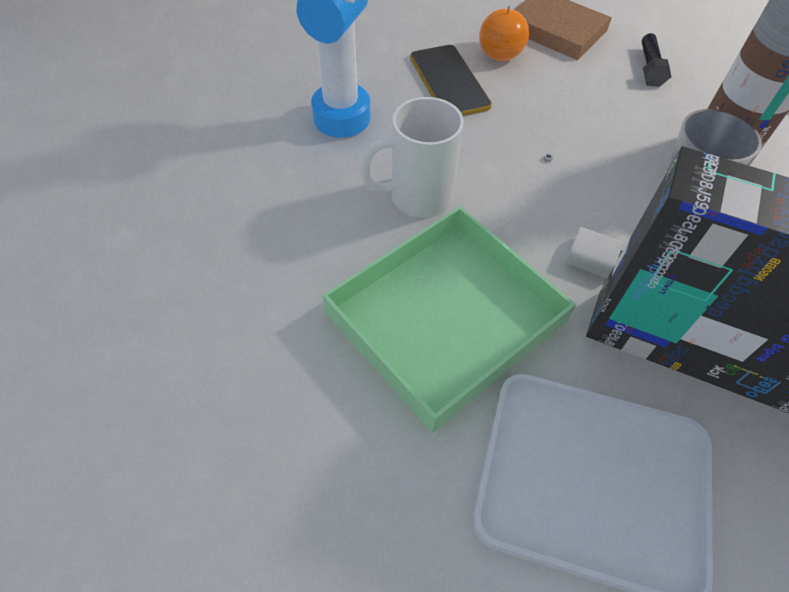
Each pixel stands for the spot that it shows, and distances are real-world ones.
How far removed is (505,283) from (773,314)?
23.4 cm

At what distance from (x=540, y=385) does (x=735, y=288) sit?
17.6 centimetres

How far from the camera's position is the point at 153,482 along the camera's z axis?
48.0cm

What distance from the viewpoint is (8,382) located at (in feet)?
1.73

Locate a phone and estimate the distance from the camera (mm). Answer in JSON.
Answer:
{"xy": [450, 79], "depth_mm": 766}

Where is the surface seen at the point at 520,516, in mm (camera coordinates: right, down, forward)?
(102, 178, 466)

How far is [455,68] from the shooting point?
77.9 centimetres

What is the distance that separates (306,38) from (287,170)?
266 millimetres

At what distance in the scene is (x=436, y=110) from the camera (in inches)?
23.66

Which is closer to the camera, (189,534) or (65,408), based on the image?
(189,534)

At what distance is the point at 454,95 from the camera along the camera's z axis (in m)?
0.75

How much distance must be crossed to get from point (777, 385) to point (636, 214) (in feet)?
0.77

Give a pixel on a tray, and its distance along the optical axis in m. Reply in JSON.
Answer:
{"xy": [447, 314], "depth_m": 0.570}

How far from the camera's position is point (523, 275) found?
1.905 feet

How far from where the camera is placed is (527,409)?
20.32 inches

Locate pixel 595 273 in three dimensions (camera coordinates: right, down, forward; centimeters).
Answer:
(20.9, -2.4, 59.6)

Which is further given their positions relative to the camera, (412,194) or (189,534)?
(412,194)

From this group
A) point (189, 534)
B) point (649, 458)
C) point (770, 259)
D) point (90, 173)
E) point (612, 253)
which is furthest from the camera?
point (90, 173)

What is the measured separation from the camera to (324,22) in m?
0.59
